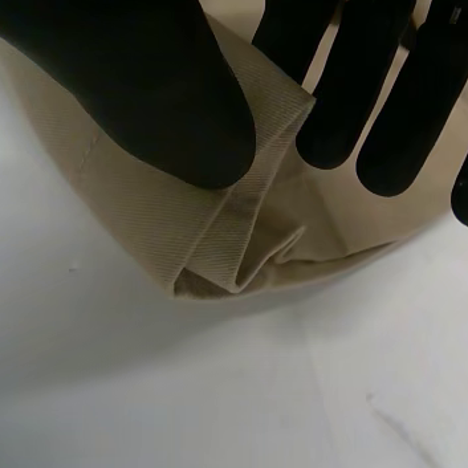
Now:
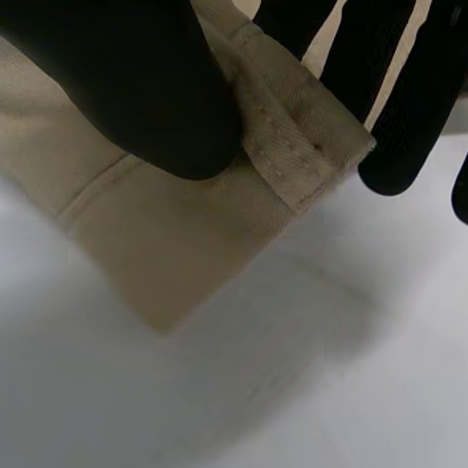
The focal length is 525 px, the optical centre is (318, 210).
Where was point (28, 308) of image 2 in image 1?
[171, 418]
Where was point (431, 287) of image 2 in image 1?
out of view
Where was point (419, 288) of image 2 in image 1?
out of view
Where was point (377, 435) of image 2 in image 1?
out of view
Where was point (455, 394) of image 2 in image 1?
out of view
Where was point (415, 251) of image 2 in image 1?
out of view
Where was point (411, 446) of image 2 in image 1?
out of view
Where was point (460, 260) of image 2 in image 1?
out of view
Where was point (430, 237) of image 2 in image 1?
out of view
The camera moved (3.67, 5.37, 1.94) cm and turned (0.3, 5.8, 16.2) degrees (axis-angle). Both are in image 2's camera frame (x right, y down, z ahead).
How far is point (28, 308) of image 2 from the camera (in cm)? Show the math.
Match in image 1: (171, 418)
Lens distortion: small
Corrected for the turn = (171, 418) rotated by (-0.3, -5.8, -16.2) degrees = (179, 468)
Parallax in y = 468 - 308 = 160 px
Pixels from centre = 468 - 210 = 258 px
Depth = (focal length · move down - pixels from centre · move ahead) / parallax = (525 · 5.37 - 258 · 1.94) / 160 = (2819.25 - 500.52) / 160 = 2318.73 / 160 = 14.5 cm
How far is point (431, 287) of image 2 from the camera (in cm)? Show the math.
Match in image 1: out of view, so can't triangulate
Estimated depth ≈ 21.6 cm
